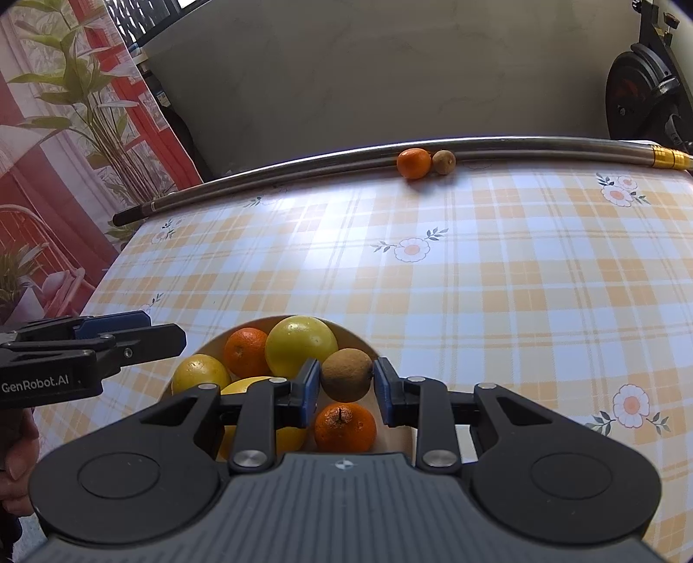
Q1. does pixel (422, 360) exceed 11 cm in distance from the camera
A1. yes

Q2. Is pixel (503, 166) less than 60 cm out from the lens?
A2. yes

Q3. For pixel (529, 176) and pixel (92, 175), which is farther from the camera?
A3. pixel (92, 175)

